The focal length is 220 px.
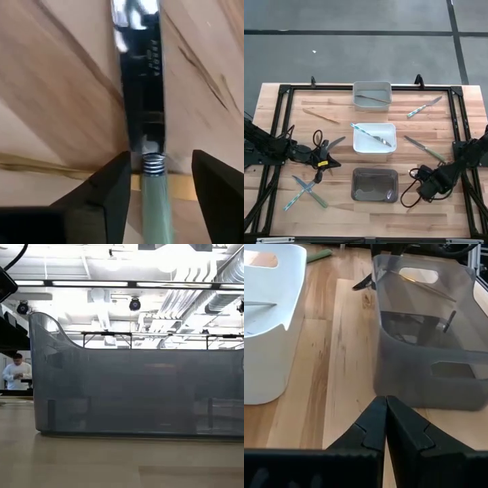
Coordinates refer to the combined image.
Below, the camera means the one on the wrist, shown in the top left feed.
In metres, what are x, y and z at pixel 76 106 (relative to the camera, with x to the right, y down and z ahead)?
(-0.021, -0.007, 0.108)

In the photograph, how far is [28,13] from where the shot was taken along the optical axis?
93 millimetres

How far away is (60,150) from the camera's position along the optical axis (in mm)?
116

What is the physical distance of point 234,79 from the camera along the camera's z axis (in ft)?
0.333

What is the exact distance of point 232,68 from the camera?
100 mm

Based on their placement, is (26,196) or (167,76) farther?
(26,196)

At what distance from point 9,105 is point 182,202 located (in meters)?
0.107

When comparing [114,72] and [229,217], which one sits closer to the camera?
[229,217]

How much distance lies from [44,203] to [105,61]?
87 mm

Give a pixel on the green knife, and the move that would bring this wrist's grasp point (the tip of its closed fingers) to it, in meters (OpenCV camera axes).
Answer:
[152,197], offset (-0.005, 0.021, 0.006)

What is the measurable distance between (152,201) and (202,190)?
1.37 inches

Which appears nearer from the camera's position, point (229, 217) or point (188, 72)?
point (229, 217)

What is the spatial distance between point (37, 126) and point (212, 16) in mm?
96

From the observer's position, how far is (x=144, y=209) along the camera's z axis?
11.8cm

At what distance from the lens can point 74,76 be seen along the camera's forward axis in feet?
0.336

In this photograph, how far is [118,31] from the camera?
0.087 meters

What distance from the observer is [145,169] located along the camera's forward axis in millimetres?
109

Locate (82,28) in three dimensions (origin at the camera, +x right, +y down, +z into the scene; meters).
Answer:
(-0.017, -0.040, 0.095)
